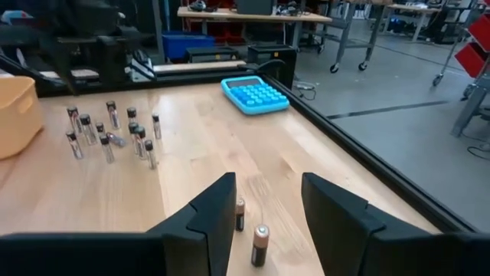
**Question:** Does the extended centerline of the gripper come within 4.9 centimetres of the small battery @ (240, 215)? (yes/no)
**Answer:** No

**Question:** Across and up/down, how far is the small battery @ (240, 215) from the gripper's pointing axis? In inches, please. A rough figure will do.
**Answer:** Left by 1 inch, down by 4 inches

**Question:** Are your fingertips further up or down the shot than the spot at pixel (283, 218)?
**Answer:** Up

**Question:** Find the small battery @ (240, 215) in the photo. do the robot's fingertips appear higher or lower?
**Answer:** Higher

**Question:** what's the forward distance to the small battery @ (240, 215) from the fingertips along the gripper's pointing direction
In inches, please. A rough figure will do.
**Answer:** 5 inches

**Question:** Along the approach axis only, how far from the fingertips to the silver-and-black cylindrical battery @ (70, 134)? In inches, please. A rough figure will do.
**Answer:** 9 inches

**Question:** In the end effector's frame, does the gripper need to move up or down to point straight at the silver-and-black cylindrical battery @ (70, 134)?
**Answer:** Down

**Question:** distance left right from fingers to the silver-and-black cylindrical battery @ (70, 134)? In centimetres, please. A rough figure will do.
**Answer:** Left by 26 centimetres

